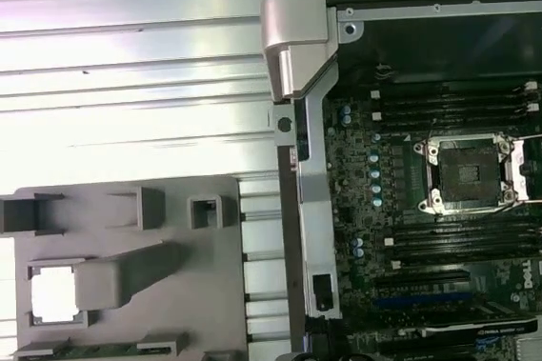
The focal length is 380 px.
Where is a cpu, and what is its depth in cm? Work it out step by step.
Pixel: (53, 293)
Opposite edges: (52, 266), (55, 322)
Size in pixels = √((55 - 52)² + (322 - 266)²) = 56 px
Physical size ≈ 5.1 cm
Depth = focal length · physical size / size in pixels = 380 · 5.1 / 56 = 34.6 cm
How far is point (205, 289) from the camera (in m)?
0.364
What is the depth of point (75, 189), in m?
0.364
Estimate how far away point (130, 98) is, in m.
0.375
